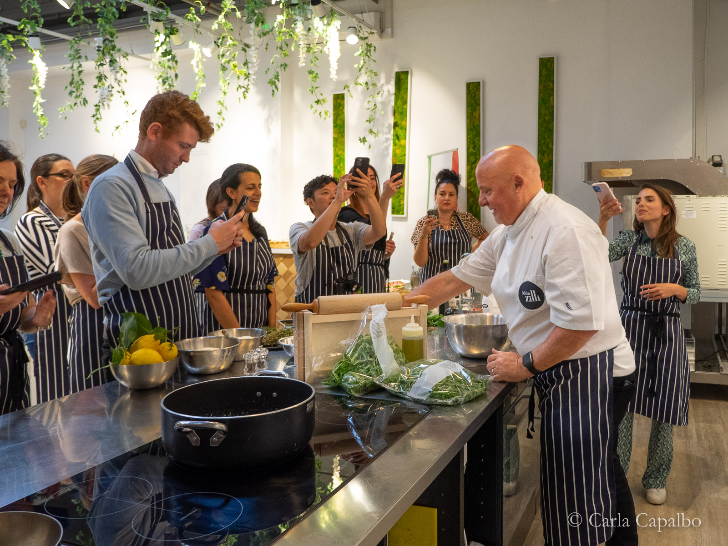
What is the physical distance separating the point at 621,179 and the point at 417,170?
244cm

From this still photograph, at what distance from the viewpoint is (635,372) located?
11.8ft

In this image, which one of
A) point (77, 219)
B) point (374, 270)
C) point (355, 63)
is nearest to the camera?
point (77, 219)

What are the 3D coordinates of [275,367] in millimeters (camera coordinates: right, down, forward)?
(-301, 324, 2004)

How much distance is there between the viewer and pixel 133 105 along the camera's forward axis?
8.57 metres

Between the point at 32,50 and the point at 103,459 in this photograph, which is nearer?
the point at 103,459

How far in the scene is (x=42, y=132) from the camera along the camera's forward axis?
9133 mm

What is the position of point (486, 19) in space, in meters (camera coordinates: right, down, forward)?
(1.35, -2.80, 6.49)

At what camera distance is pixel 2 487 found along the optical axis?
1.11m

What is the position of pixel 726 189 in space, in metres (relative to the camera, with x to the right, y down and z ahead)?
(3.01, -0.69, 4.88)

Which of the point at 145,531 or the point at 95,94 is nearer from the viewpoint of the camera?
the point at 145,531

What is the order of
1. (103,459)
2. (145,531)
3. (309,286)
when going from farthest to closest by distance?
(309,286), (103,459), (145,531)

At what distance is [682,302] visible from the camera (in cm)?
358

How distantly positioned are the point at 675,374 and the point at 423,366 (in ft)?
7.83

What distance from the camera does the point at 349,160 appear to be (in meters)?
7.25

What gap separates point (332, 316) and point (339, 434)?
48 centimetres

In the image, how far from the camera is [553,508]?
1.96 m

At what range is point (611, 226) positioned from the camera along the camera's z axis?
6.00 m

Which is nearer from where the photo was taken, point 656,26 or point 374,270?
point 374,270

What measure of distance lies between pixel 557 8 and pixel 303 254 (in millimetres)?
4466

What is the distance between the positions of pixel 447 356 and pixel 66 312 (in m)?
2.39

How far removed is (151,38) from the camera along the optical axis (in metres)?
7.84

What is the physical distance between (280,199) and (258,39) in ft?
6.51
